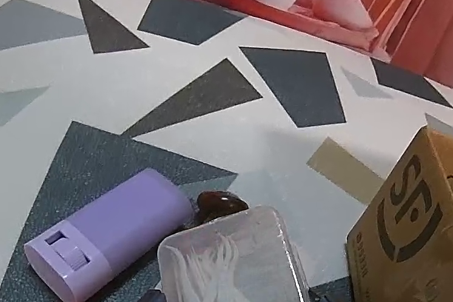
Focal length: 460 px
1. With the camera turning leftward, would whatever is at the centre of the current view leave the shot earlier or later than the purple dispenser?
earlier
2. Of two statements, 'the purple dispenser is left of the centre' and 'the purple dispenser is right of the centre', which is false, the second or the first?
the second
